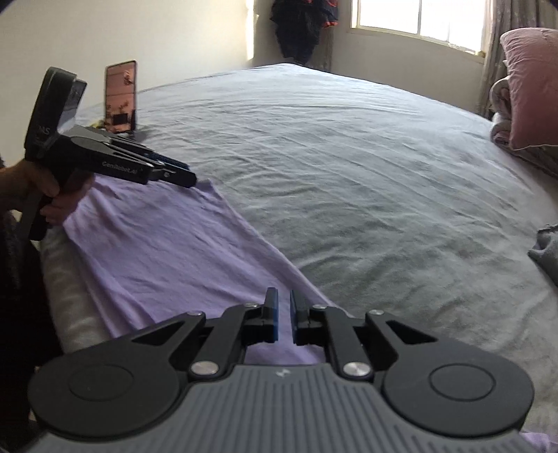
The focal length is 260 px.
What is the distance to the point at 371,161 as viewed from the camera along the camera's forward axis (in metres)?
0.41

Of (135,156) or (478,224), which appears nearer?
(135,156)

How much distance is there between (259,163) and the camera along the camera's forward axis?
0.38 m

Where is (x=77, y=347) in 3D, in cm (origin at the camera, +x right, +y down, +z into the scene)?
(-16.5, 9.4, 14.6)

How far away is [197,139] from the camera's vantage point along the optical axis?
468 mm

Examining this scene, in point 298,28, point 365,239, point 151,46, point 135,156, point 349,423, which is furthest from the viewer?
point 298,28

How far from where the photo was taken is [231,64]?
2.04 m

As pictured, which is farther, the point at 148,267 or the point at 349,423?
the point at 148,267

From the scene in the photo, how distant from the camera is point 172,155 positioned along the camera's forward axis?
409 mm

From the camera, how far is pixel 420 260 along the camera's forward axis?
0.23 meters

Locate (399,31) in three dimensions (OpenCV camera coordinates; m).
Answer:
(1.172, -1.983, 1.794)

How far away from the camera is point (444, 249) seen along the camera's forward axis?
242 mm

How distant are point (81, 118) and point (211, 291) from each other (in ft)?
3.54

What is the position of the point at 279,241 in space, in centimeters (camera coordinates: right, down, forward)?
(-0.1, 1.0, 25.2)

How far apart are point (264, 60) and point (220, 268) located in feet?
8.97

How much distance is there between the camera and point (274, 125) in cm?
53.0

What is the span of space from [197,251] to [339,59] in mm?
2920

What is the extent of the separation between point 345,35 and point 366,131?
2495mm

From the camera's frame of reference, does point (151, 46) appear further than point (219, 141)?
Yes

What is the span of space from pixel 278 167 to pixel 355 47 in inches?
105.07

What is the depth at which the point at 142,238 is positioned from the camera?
243 mm

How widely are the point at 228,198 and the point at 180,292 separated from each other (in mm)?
146

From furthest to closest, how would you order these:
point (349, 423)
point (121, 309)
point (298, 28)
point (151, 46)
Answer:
point (298, 28) > point (151, 46) > point (121, 309) > point (349, 423)
